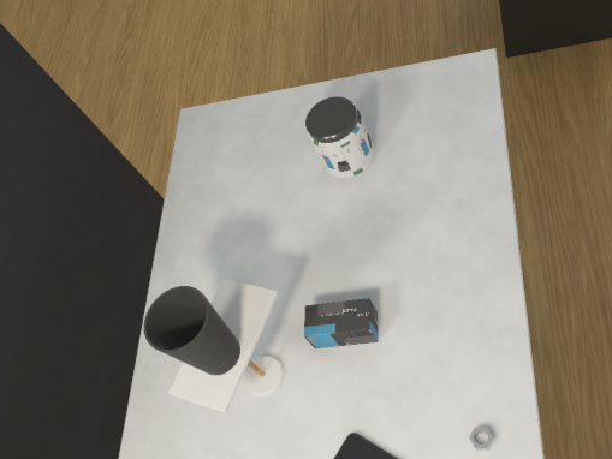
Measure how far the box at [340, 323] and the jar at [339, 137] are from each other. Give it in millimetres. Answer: 283mm
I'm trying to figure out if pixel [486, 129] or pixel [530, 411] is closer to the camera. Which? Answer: pixel [530, 411]
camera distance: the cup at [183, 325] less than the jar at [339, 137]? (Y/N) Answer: Y
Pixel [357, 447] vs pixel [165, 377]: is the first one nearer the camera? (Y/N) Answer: Y
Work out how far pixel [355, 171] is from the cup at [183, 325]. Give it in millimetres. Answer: 403mm
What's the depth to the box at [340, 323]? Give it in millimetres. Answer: 937mm
